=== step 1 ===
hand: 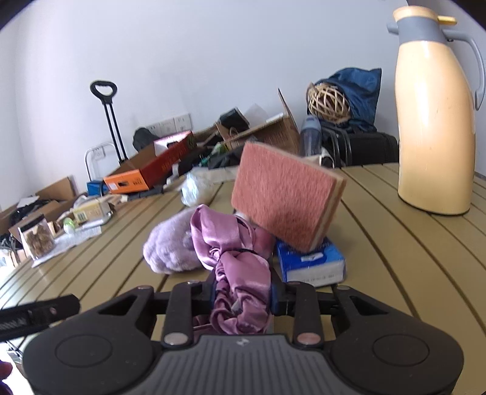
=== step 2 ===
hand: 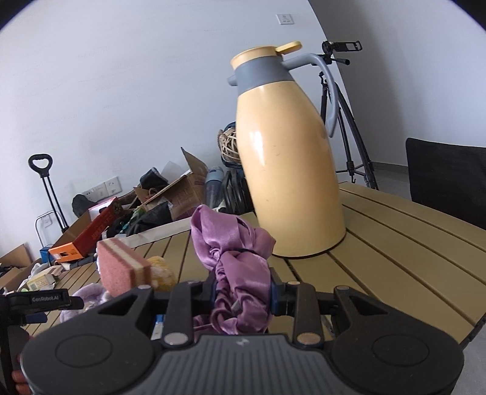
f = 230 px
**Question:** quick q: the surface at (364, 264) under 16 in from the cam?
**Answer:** Yes

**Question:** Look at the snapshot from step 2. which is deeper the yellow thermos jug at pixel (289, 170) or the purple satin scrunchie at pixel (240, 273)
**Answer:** It would be the yellow thermos jug.

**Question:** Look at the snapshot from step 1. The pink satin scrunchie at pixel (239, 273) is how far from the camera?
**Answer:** Depth: 4 in.

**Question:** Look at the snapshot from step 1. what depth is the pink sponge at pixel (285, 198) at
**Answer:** It's 8 in away.

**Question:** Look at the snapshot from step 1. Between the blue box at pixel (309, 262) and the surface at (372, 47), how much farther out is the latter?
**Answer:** Close to 23 in.

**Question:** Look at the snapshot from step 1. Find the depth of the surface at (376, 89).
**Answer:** I'd estimate 28 in.

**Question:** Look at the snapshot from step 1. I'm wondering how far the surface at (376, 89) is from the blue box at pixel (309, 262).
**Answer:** approx 37 in

